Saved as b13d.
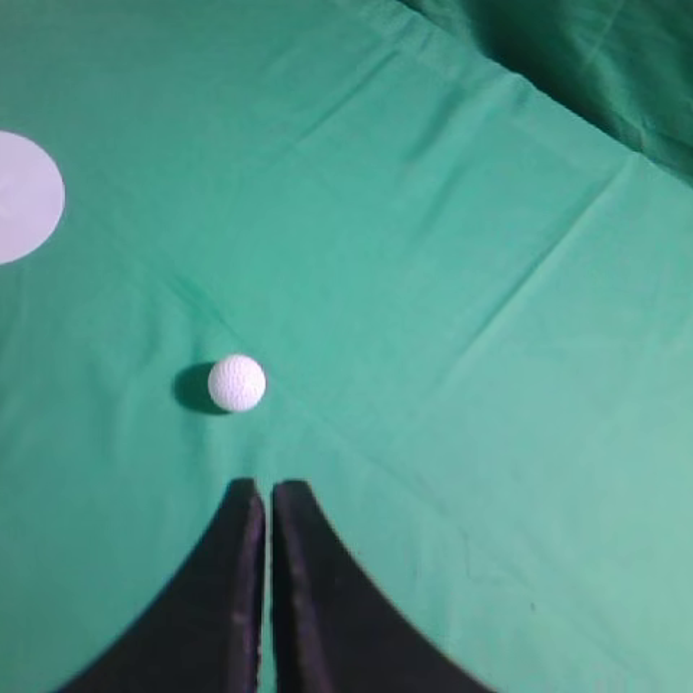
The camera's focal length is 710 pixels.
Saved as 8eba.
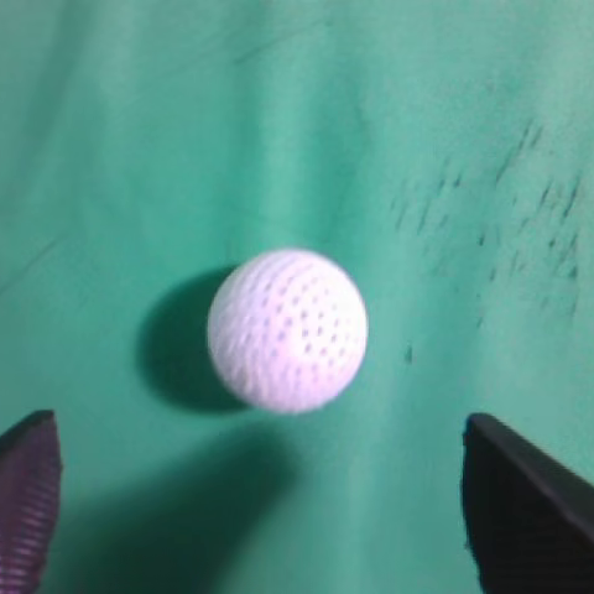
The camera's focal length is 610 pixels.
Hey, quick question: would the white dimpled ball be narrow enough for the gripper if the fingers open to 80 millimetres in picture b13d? Yes.
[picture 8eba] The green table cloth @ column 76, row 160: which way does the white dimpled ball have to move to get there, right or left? Left.
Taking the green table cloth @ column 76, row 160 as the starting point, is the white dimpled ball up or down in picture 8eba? Down.
